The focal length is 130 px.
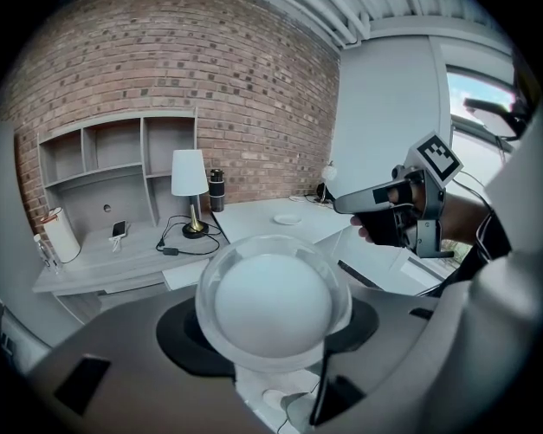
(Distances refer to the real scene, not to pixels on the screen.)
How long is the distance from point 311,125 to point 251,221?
104.8 cm

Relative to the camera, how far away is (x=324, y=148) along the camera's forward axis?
1.27 m

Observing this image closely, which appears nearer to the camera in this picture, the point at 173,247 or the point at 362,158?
the point at 173,247

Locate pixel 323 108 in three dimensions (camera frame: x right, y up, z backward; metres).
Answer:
(0.521, 1.075, -1.028)

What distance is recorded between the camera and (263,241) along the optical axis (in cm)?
10.1

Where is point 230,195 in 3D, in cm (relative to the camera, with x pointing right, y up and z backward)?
(-28.8, 15.4, -89.4)

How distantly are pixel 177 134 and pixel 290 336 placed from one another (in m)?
0.86

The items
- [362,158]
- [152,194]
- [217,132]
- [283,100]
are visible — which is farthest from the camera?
[362,158]

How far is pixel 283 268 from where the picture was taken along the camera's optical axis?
9.5 centimetres

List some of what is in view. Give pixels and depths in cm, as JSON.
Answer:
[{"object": "cup", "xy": [274, 304], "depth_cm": 7.7}, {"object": "dish", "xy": [288, 219], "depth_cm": 79.5}]

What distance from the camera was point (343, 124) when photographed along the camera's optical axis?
115.0cm

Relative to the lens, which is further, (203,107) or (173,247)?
(203,107)

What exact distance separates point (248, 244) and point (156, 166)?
795 mm

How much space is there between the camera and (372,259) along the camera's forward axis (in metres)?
1.15

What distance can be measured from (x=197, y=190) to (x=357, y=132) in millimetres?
1529

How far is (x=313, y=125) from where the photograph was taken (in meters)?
1.05

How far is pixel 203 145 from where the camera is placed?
2.134ft

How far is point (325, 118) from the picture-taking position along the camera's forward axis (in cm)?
109.4
